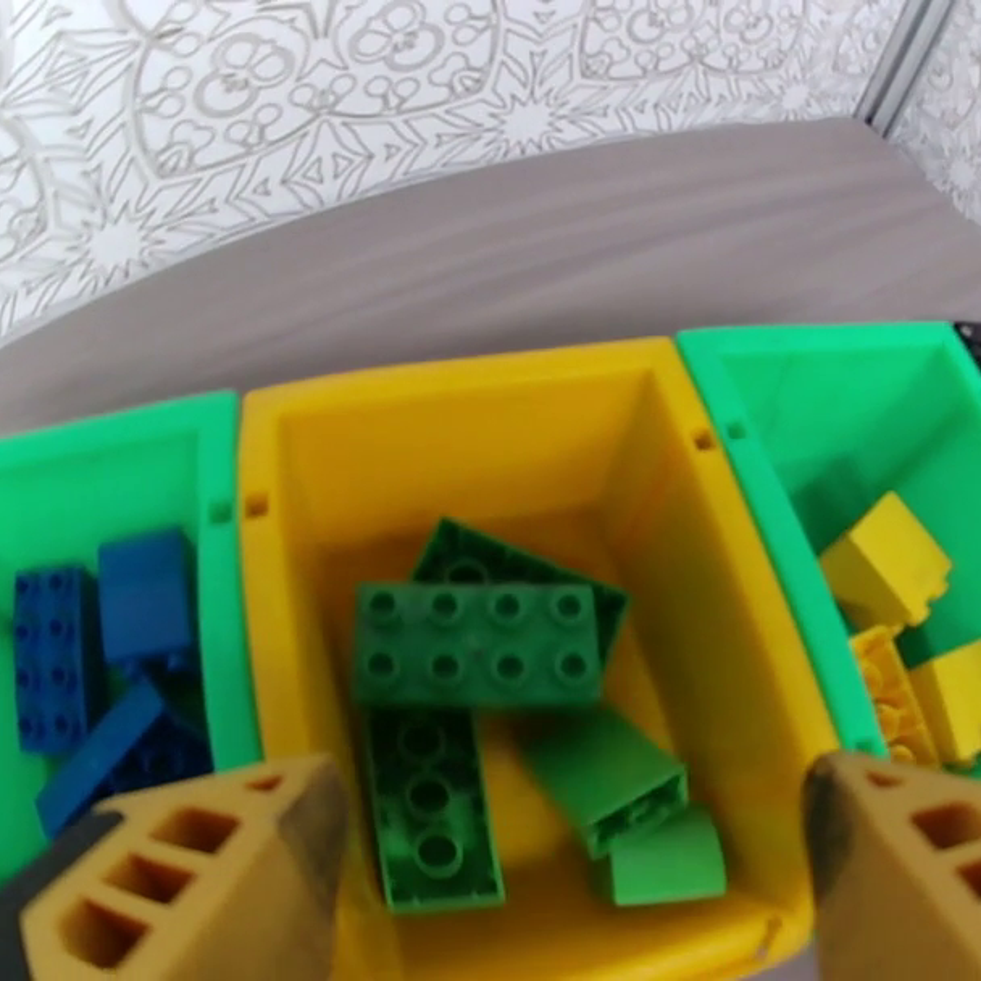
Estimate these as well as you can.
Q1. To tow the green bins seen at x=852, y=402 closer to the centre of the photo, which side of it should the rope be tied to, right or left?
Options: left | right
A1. left

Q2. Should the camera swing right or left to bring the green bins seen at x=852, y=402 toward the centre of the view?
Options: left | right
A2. right

